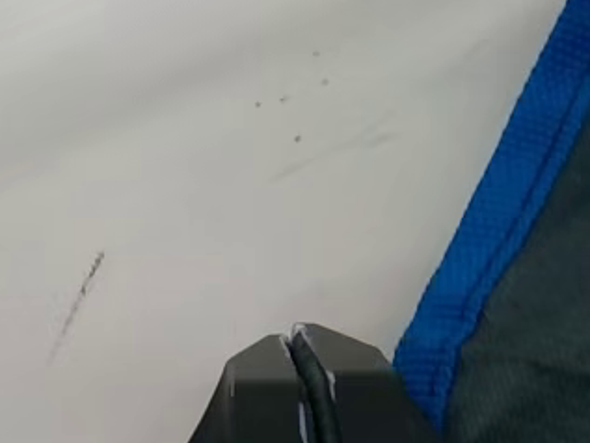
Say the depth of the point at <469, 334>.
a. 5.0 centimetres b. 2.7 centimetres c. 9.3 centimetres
c.
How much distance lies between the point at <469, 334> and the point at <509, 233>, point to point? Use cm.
1.6 centimetres.
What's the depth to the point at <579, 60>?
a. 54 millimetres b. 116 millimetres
b.
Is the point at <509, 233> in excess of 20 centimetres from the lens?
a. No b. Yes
a.
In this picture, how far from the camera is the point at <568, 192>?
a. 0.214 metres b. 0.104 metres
b.
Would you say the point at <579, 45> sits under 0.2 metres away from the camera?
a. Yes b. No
a.
